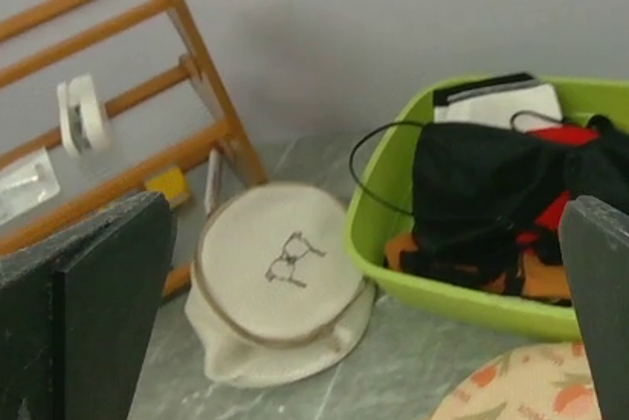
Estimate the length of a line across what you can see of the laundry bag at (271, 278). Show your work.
Real span ≈ 18.4 cm
Endpoints: (244, 192), (303, 378)
Span in the image = √((303 - 244)² + (378 - 192)²) = 195 px
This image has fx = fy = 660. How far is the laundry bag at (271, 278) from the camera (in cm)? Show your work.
Distance from the camera = focal length · real span / span in the image = 660 · 18.4 / 195 = 62.3 cm
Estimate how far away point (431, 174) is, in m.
0.609
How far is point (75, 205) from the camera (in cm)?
57.6
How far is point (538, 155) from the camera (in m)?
0.574
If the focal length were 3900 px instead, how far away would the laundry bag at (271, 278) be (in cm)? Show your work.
Distance from the camera = focal length · real span / span in the image = 3900 · 18.4 / 195 = 368.0 cm
